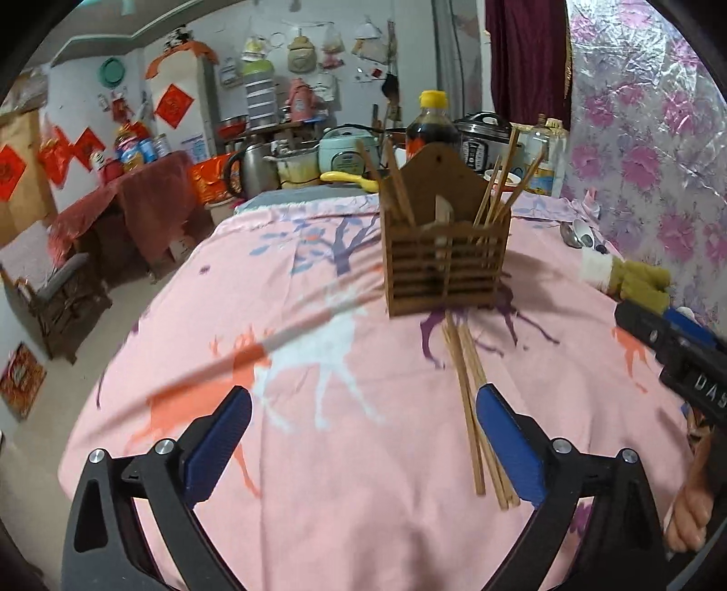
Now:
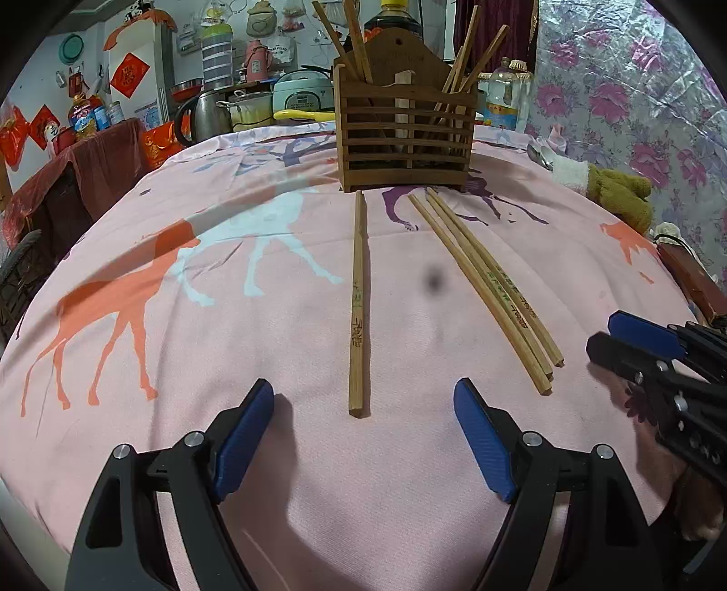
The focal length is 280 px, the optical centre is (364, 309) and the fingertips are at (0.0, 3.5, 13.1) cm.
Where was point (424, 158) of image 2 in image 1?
[458, 285]
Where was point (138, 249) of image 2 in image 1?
[219, 363]
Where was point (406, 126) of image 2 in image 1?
[443, 261]
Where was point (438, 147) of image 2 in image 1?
[471, 276]
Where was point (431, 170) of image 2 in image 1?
[464, 294]
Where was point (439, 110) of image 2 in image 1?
[473, 243]
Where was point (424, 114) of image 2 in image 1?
[460, 248]
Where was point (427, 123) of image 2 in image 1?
[463, 256]
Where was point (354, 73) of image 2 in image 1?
[398, 216]
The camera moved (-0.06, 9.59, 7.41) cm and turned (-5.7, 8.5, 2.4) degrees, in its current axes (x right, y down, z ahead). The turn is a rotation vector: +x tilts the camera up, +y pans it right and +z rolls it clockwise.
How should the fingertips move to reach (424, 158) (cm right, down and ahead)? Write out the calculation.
Same point in image 1: (458, 285)
Lens distortion: too large to triangulate
Depth by eye ≈ 25.9 cm
Right of the camera ≈ 6.3 cm
Down from the camera ≈ -15.9 cm
From the fingertips = (right, down, depth) − fingertips = (6.3, -15.9, 25.9) − (0.0, 3.5, 13.1) = (6.3, -19.4, 12.8) cm
Between the fingers? no
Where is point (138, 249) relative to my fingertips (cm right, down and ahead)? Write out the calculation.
Same point in image 1: (219, 363)
Lens distortion: too large to triangulate
Depth by eye ≈ 18.6 cm
Right of the camera ≈ -20.4 cm
Down from the camera ≈ -5.4 cm
From the fingertips = (right, down, depth) − fingertips = (-20.4, -5.4, 18.6) − (0.0, 3.5, 13.1) = (-20.4, -8.9, 5.5) cm
Between the fingers? no
